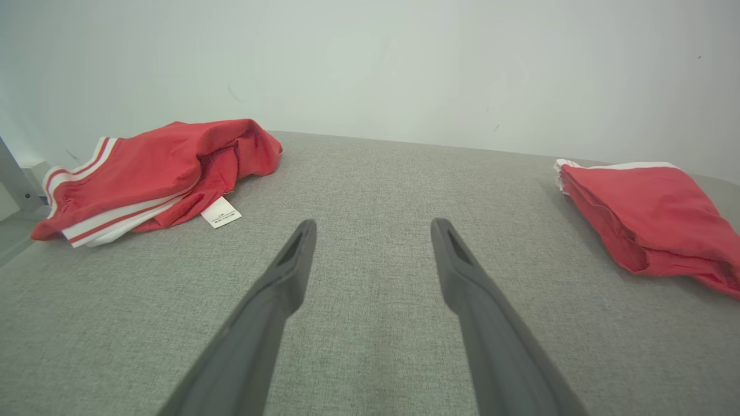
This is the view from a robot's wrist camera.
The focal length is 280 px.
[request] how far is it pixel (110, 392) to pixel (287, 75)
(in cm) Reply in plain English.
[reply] Approximately 59.3 cm.
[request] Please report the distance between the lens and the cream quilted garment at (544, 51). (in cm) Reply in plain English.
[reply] There isn't a cream quilted garment in this view.
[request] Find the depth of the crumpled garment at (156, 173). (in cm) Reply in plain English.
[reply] It's 25.2 cm away.
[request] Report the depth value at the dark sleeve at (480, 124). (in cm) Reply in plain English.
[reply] I don't see the dark sleeve anywhere in the frame.
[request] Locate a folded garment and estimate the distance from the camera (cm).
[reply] (647, 219), 23.7 cm
